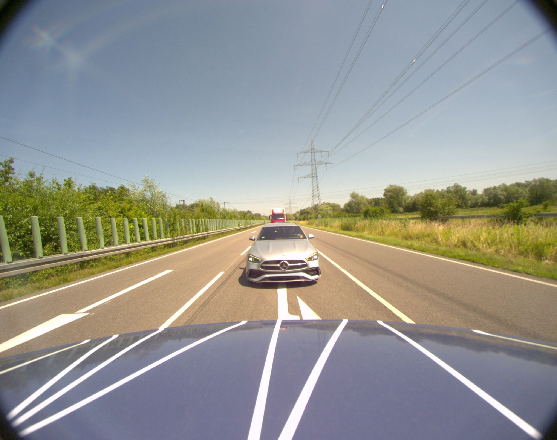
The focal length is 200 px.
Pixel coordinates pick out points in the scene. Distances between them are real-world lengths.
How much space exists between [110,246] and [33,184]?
3782 millimetres

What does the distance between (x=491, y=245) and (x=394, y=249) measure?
3.44 metres

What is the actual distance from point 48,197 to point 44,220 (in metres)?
1.21

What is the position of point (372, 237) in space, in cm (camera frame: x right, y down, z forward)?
(655, 111, 1382)

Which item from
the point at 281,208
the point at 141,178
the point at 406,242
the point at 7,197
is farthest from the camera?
the point at 281,208

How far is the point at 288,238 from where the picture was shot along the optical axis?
6837 millimetres

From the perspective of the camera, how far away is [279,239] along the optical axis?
25.5ft

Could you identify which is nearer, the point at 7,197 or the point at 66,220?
the point at 7,197

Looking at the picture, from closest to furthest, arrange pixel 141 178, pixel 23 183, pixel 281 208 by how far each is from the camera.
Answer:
pixel 23 183 → pixel 141 178 → pixel 281 208

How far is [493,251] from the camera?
300 inches

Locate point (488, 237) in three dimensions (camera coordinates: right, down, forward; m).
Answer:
(8.74, 0.63, 8.16)

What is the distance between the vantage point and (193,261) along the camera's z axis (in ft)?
28.3

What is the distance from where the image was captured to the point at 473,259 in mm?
6549

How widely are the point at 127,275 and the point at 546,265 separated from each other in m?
13.3

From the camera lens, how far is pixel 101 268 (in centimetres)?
765

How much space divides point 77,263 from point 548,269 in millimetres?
14037

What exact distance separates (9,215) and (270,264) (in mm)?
9453

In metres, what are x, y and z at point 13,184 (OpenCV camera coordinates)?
(-10.41, -1.46, 7.65)

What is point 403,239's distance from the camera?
12.5 metres

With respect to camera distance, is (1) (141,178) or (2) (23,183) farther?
(1) (141,178)

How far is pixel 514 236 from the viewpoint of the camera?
7534mm

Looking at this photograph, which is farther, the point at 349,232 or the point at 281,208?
the point at 281,208

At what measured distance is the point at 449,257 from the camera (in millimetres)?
7237
